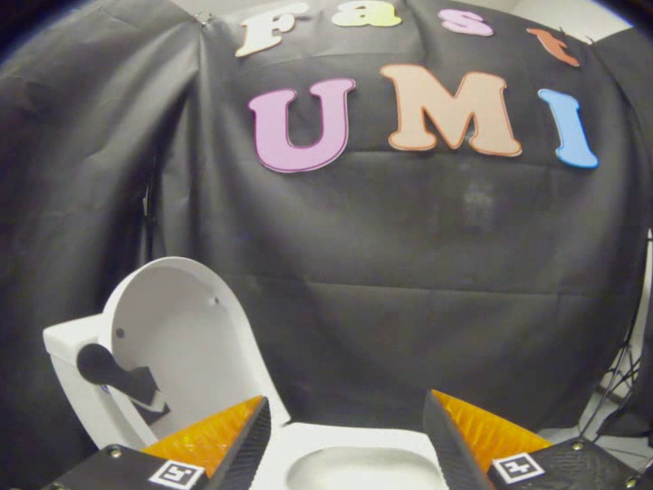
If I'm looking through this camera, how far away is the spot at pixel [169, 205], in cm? 78.9 cm
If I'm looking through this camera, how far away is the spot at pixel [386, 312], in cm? 71.7 cm
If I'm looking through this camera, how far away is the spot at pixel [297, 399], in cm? 77.2 cm
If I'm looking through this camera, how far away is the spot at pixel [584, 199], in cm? 59.6 cm
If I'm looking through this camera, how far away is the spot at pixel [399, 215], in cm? 72.2 cm
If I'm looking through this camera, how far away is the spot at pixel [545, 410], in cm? 58.7 cm
